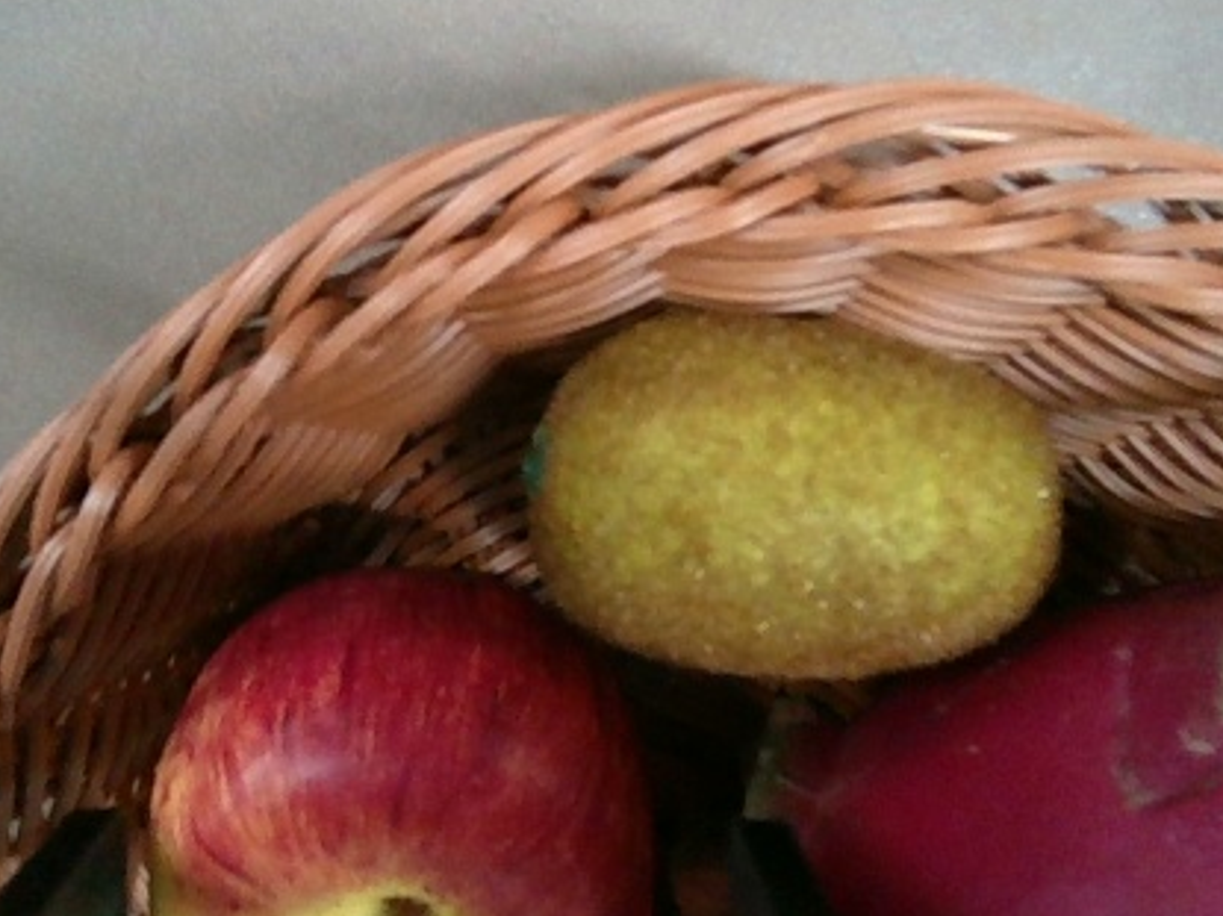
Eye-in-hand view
From the image, estimate how long the kiwi really is. (Unit: centimeters) Answer: 6.3 cm
